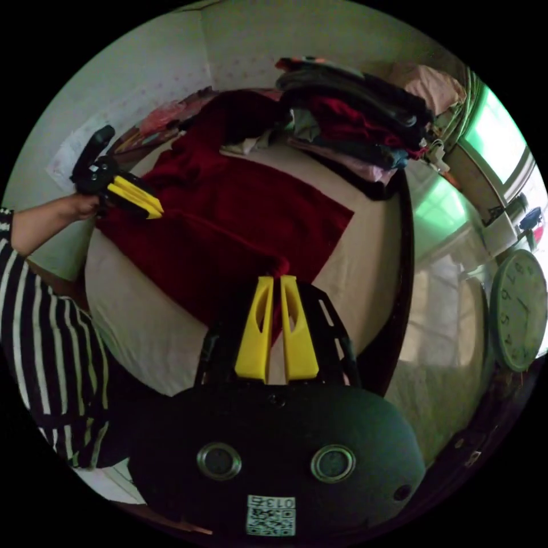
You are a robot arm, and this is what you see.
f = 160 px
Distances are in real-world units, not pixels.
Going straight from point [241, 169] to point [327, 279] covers 42 centimetres.
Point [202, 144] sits 45 centimetres from the camera.
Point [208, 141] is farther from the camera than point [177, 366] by 17 centimetres.
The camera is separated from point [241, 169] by 43 centimetres.
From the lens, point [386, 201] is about 41 centimetres away.
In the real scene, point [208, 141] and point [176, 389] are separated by 80 centimetres, point to point.
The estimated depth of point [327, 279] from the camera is 33 centimetres.
